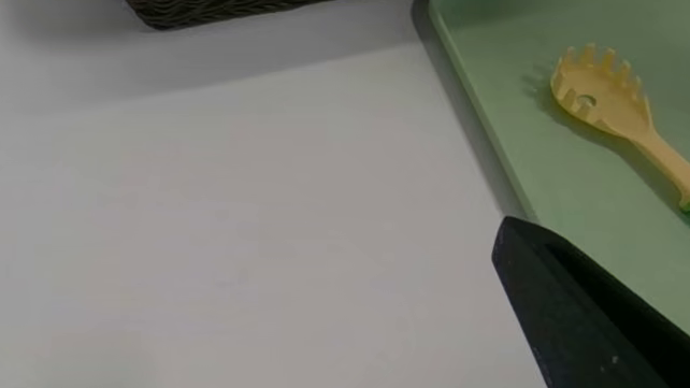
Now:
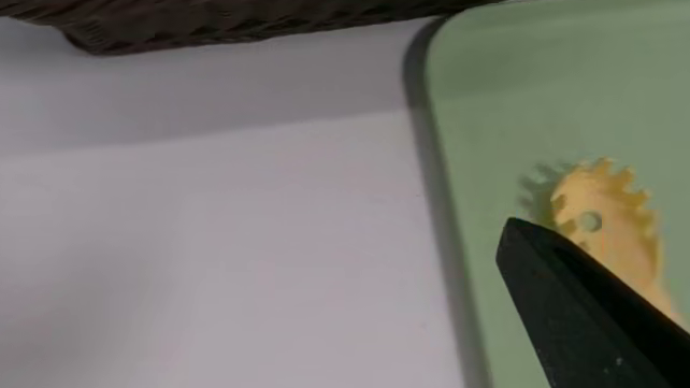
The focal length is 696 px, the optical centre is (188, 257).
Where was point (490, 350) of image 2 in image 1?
[527, 201]
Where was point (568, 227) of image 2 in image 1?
[566, 101]
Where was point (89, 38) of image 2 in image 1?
[161, 0]
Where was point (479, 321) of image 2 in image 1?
[513, 183]
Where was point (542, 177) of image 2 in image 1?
[540, 75]
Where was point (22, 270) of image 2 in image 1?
[112, 186]
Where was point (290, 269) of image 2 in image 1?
[345, 162]
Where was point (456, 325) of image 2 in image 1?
[494, 188]
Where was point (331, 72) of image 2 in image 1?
[355, 24]
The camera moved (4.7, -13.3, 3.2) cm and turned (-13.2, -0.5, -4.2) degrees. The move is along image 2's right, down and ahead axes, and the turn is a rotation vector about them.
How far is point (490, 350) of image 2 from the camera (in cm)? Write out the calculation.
In image 1: (527, 201)
Lens distortion: small
Without the rotation = (527, 201) rotated by (13.2, 0.5, 4.2) degrees = (559, 60)
Shift in y = 60 - 350 = -290 px
Pixels from centre = 60 - 257 = -197 px
Depth = (focal length × move down - pixels from centre × move ahead) / shift = (696 × (-13.3) - (-197) × 3.2) / (-290) = (-9256.8 - (-630.4)) / (-290) = -8626.4 / (-290) = 29.7 cm
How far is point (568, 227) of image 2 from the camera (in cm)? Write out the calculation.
In image 1: (566, 101)
Lens distortion: small
Without the rotation = (566, 101) rotated by (13.2, 0.5, 4.2) degrees = (622, -49)
Shift in y = -49 - 227 = -276 px
Pixels from centre = -49 - 257 = -306 px
Depth = (focal length × move down - pixels from centre × move ahead) / shift = (696 × (-13.3) - (-306) × 3.2) / (-276) = (-9256.8 - (-979.2)) / (-276) = -8277.6 / (-276) = 30.0 cm
